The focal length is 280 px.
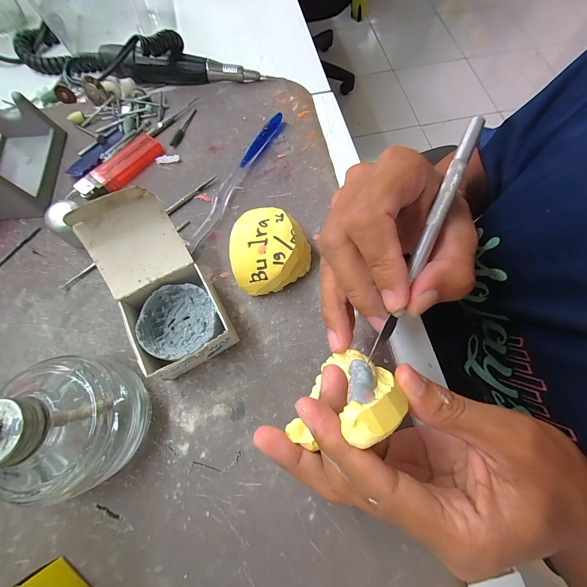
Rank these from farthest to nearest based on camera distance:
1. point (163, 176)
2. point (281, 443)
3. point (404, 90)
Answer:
point (404, 90), point (163, 176), point (281, 443)

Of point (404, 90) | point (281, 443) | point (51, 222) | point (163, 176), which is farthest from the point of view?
point (404, 90)

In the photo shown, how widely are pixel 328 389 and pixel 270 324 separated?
9.0cm

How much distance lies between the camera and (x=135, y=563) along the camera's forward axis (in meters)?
0.16

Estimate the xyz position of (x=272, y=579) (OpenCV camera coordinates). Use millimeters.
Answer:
(-12, 161, 156)

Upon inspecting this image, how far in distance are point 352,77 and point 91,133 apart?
4.712 ft

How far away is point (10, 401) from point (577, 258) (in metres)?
0.30

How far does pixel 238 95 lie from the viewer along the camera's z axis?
0.928 ft

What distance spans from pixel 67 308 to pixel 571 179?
0.36m

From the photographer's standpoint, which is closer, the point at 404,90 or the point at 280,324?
the point at 280,324

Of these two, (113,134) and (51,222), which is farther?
(113,134)

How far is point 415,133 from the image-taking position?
4.251ft

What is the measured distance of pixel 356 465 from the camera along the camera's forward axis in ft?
0.33

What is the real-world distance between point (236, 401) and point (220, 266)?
0.334 feet

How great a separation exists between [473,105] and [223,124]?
1.89 meters

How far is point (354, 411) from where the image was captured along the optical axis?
10.4 cm

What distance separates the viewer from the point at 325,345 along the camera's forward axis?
0.20 m

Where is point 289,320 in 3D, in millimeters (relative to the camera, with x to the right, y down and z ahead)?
(-3, 20, 205)

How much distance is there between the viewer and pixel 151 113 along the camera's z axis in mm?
274

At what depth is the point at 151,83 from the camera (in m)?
0.29

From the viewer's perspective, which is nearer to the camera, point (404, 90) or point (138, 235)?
point (138, 235)

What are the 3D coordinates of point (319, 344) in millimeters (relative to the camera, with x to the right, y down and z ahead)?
(19, 37, 199)

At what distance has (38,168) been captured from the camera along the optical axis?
24.5 cm
